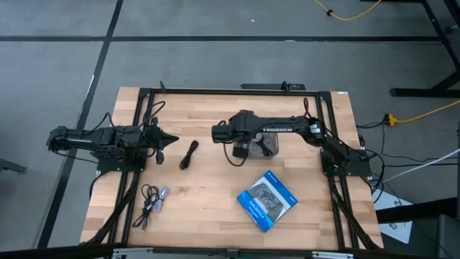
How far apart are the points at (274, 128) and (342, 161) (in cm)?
39.8
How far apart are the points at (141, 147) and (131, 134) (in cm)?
10.1
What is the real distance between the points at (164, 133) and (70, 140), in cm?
32.7
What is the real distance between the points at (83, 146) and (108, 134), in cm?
18.3
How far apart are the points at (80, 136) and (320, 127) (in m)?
0.823
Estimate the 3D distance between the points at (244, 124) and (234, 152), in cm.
20.8
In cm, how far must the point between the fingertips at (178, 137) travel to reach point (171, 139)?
3.5
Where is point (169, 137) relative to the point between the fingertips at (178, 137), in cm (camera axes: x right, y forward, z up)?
-2.8, -2.4, 0.4
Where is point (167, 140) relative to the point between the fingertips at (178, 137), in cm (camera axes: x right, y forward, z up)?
-3.3, -3.9, -1.0
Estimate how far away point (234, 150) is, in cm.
88.1
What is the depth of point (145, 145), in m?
0.843
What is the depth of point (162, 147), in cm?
88.0
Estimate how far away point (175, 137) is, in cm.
91.3
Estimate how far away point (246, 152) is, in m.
0.874
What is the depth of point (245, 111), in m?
0.877
